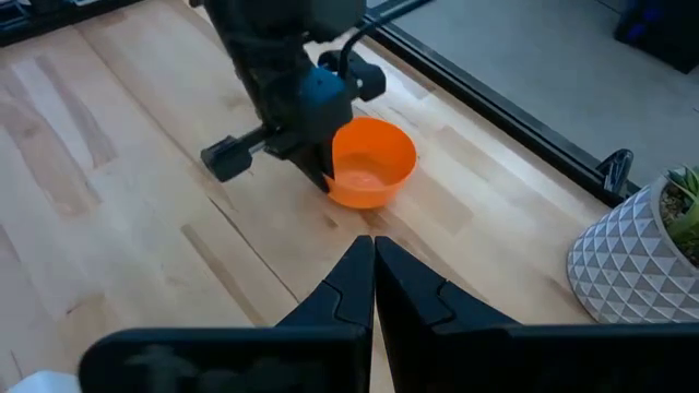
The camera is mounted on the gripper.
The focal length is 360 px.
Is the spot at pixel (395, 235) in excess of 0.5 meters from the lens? no
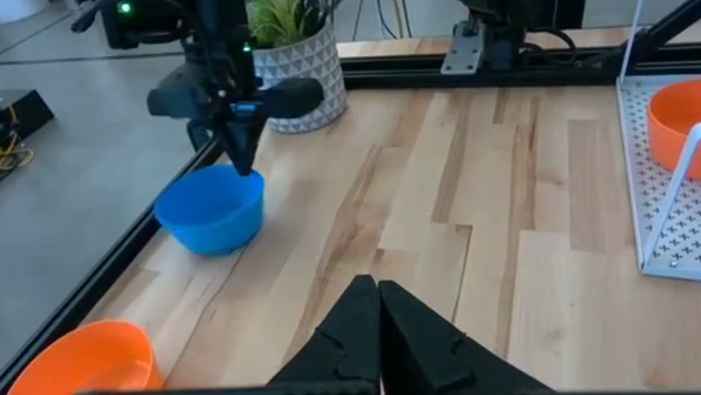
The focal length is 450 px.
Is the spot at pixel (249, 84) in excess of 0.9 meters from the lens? no
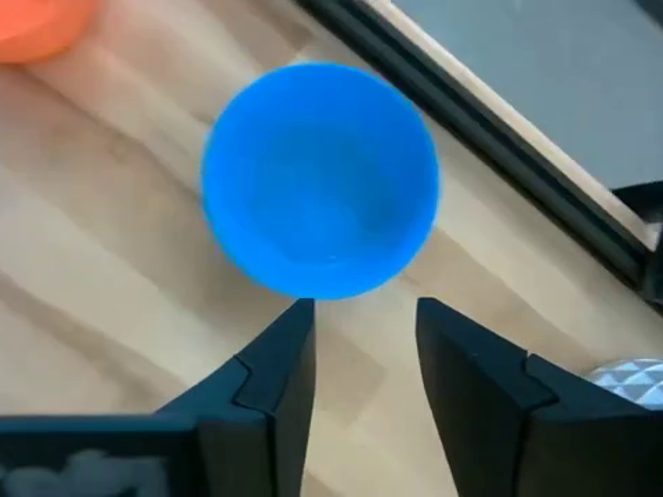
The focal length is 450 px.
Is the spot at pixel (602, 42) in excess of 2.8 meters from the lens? no
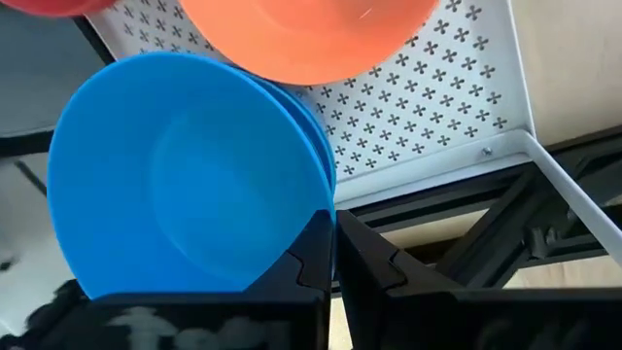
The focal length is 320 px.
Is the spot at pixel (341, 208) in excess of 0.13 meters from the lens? yes
